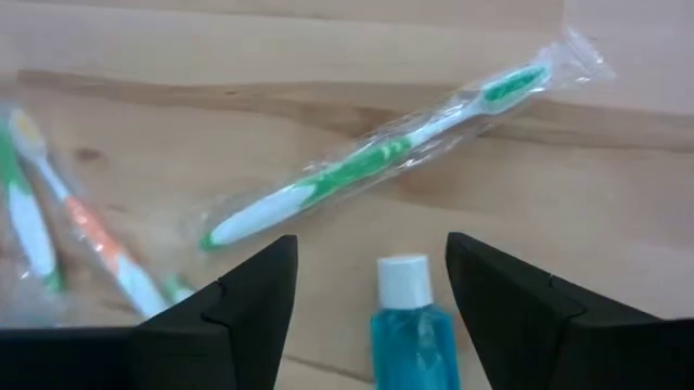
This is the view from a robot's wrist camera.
### Would a 3 inches forward shift leave the gripper's fingertips beyond the white cap @ <405, 284>? Answer in JSON.
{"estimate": true}

### The wrapped green toothbrush @ <374, 164> is the goal: which vertical direction on screen gets the white cap @ <405, 284> there? Answer in JSON.
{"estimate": "up"}

### Which horizontal side of the white cap @ <405, 284> does the robot's hand occupy in the photo? Answer in JSON.
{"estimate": "left"}

### Would the fingertips go beyond being level with the wrapped green toothbrush @ <374, 164> if the gripper moved 2 inches the way it points? Answer in JSON.
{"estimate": false}

